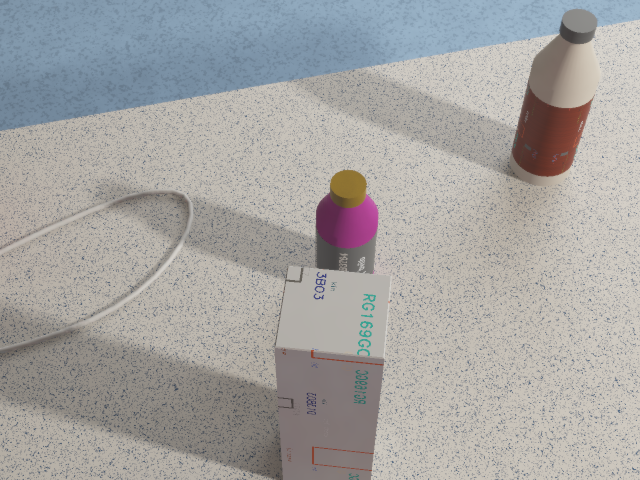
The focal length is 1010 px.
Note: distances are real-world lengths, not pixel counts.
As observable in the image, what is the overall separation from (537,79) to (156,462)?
0.467m

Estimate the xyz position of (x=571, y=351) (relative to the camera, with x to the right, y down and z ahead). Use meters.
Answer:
(0.221, 0.098, 0.888)

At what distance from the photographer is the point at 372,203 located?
85.3 centimetres

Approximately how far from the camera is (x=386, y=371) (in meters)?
0.875

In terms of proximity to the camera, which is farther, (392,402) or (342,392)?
(392,402)

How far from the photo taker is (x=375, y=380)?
0.659 metres

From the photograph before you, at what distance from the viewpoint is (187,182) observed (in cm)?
99.7

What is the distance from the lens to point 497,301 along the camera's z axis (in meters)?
0.918

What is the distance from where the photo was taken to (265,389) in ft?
2.838

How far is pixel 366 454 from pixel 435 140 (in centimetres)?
38.9

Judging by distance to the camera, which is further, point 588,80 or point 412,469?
point 588,80

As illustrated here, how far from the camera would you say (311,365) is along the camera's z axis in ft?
2.142

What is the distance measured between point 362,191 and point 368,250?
0.069 m

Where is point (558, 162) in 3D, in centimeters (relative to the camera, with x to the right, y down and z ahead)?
(22.8, -7.4, 96.7)

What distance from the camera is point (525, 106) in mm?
940

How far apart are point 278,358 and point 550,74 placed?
39.8 centimetres

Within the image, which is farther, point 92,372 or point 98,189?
point 98,189
